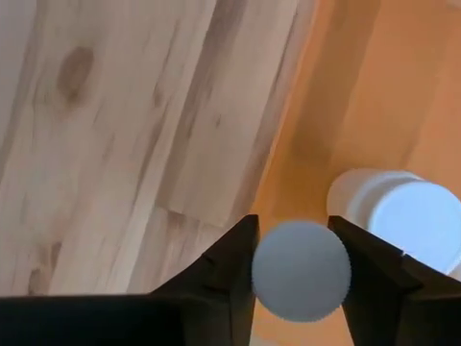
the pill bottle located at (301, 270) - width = 2.5 cm
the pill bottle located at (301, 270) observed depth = 7.8 cm
